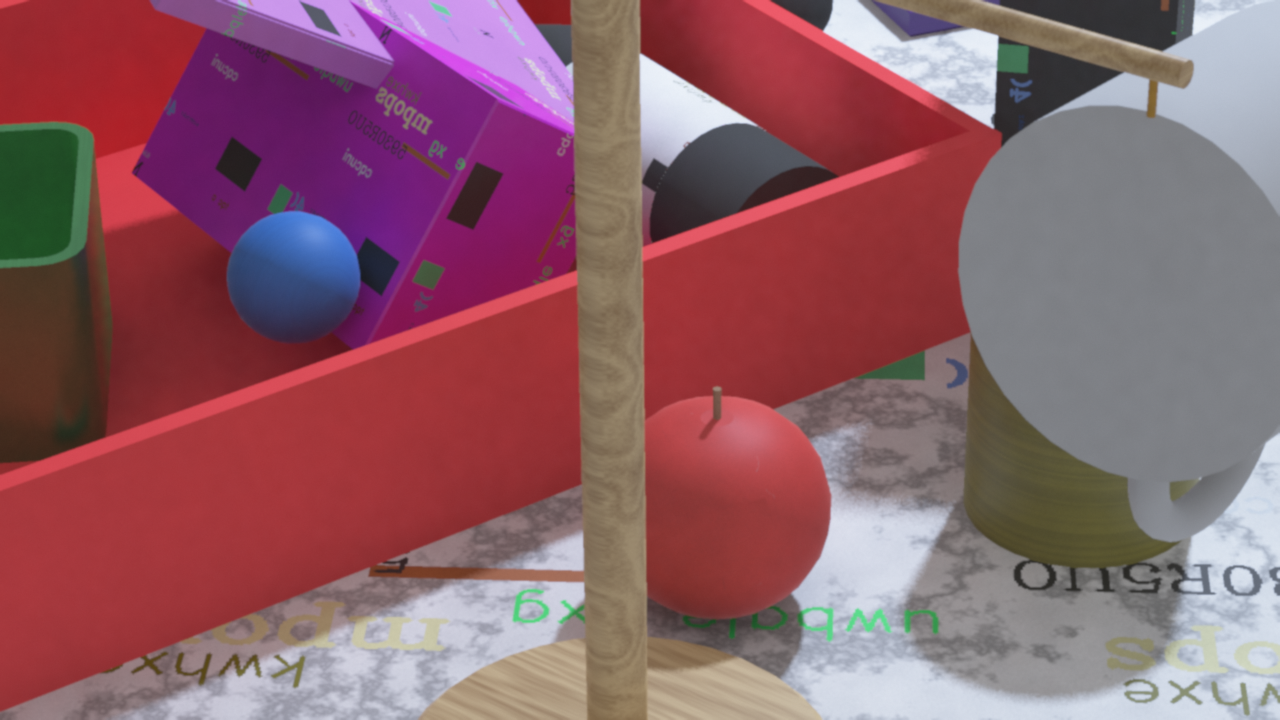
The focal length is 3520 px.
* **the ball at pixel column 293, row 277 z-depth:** 111.8 cm.
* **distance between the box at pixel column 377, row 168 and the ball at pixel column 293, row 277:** 6.0 cm.
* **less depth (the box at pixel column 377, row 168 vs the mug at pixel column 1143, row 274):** The mug.
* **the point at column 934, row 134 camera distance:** 121.4 cm.
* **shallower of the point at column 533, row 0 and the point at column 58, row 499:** The point at column 58, row 499.
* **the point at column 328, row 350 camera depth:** 121.7 cm.
